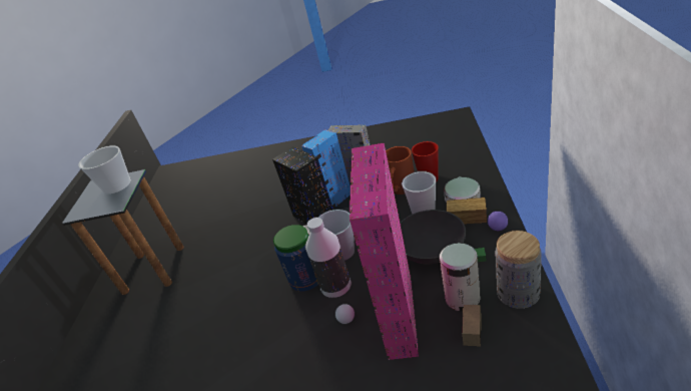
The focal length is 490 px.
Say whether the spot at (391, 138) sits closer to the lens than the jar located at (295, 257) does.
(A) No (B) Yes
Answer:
A
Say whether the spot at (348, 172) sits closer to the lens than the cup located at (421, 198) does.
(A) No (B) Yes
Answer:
A
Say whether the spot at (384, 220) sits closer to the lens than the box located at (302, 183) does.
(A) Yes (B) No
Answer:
A
